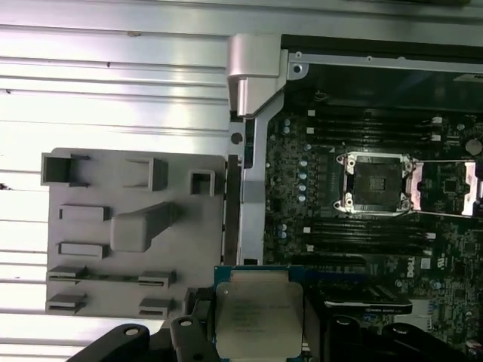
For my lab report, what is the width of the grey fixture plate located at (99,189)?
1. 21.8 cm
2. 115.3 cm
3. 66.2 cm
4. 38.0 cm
1.
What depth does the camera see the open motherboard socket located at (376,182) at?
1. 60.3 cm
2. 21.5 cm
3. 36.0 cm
3.
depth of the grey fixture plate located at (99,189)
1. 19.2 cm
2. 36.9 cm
2.
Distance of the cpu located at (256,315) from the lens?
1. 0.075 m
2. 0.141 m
2.
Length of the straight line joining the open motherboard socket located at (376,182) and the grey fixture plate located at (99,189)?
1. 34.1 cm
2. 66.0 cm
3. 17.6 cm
1.
